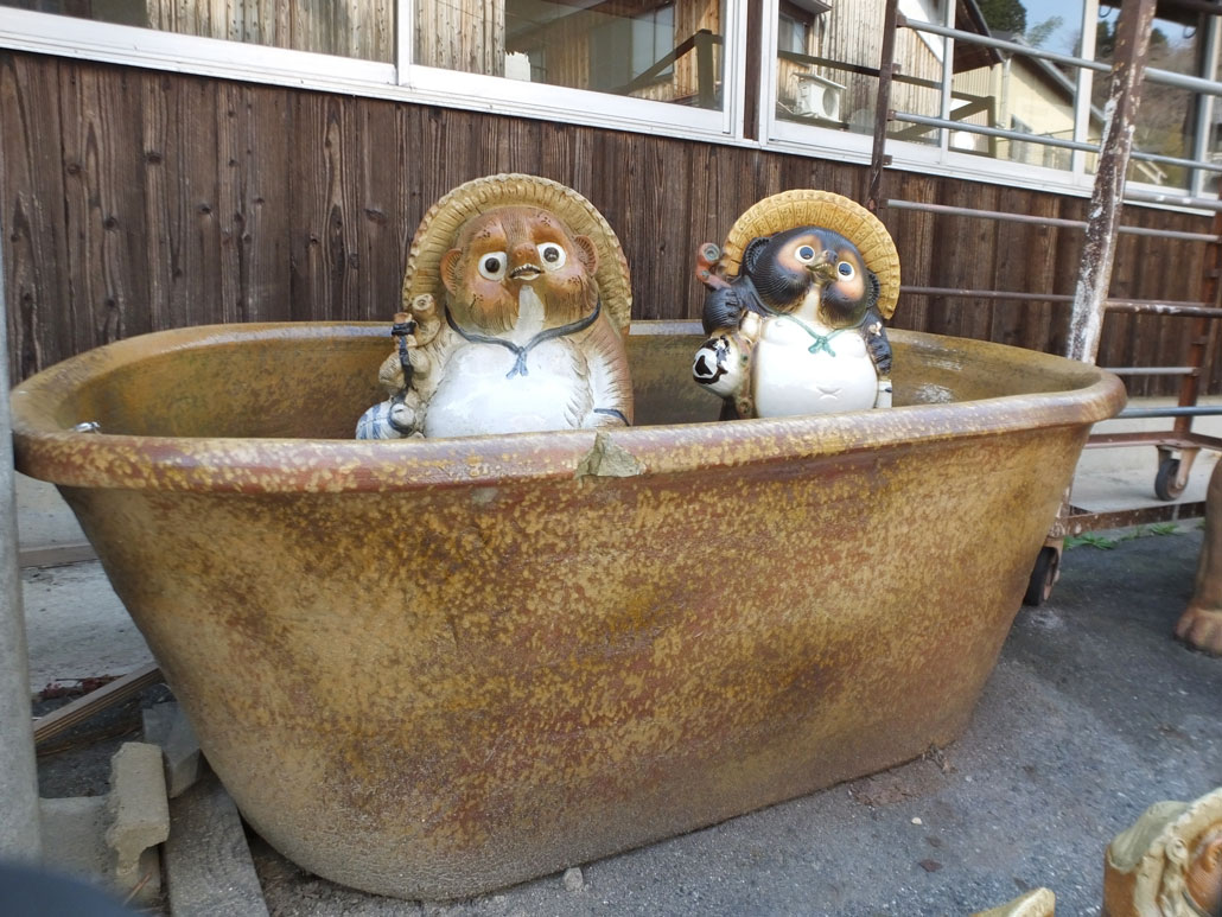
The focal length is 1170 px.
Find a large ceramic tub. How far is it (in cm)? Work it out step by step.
Pixel: (552, 590)
Endpoints: (123, 590), (1022, 581)
Size in pixels = sqrt((1022 - 123)^2 + (590 - 581)^2) = 899 px
Real size ≈ 115.1 cm
Depth = focal length * real size / size in pixels = 1170 * 115.1 / 899 = 149.8 cm
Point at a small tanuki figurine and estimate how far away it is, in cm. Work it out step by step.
Pixel: (508, 317)
Endpoints: (438, 434), (579, 195)
Size in pixels = sqrt((579 - 438)^2 + (434 - 195)^2) = 277 px
Real size ≈ 41.6 cm
Depth = focal length * real size / size in pixels = 1170 * 41.6 / 277 = 175.7 cm
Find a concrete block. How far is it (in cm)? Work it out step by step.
Pixel: (137, 819)
Endpoints: (137, 743), (137, 900)
Size in pixels = 900 - 743 = 157 px
Real size ≈ 20.4 cm
Depth = focal length * real size / size in pixels = 1170 * 20.4 / 157 = 152.0 cm
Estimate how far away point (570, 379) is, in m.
1.750
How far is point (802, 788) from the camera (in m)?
1.764
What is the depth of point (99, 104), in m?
2.205
